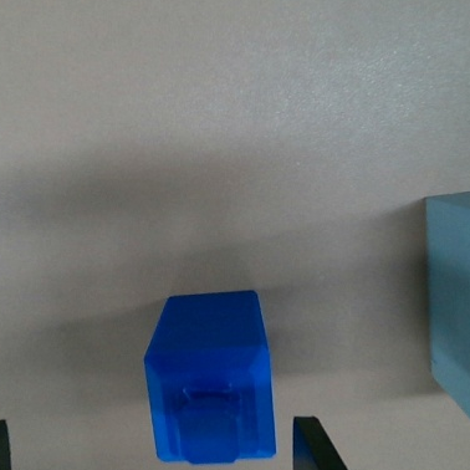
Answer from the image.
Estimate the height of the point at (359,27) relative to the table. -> around 0.0 centimeters
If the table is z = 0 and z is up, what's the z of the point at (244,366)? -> around 7.3 centimeters
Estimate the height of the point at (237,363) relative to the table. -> around 7.2 centimeters
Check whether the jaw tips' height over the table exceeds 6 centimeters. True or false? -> true
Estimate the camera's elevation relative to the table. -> around 22.9 centimeters
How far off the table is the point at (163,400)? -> around 7.3 centimeters
